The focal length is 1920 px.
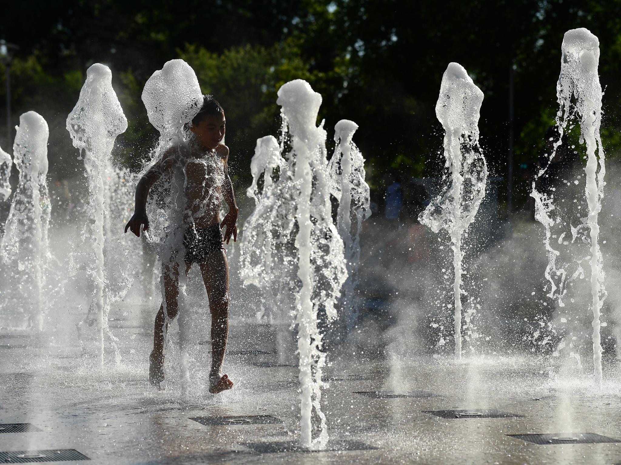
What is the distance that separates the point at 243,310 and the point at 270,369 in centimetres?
1095

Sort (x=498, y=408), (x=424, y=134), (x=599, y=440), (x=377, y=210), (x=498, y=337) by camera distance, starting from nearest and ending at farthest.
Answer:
(x=599, y=440), (x=498, y=408), (x=498, y=337), (x=377, y=210), (x=424, y=134)

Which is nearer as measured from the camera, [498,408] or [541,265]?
[498,408]

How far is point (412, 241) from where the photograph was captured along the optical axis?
29.5m

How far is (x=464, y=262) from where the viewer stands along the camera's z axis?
95.7 feet

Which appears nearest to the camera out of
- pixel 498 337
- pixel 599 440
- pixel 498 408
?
pixel 599 440

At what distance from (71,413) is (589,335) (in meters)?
9.47

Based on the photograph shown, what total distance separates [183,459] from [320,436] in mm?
991

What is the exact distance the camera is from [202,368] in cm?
1252

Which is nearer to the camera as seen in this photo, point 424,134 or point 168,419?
point 168,419

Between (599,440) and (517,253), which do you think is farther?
(517,253)

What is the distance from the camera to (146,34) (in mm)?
79625

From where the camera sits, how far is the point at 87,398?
9.95 metres

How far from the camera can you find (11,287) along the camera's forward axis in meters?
26.1

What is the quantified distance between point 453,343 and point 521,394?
18.8 feet

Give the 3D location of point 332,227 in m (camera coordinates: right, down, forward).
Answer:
(0.10, -0.02, 8.56)

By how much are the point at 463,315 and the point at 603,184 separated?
43.9 feet

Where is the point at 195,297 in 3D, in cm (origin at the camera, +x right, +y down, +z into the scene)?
(-165, 94, 2753)

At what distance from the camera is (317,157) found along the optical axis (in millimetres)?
8594

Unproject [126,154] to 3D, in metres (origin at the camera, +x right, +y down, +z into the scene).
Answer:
(-5.27, -2.22, 55.12)

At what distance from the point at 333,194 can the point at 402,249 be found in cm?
616

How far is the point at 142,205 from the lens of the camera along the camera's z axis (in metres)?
10.2

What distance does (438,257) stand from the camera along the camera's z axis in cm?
2978
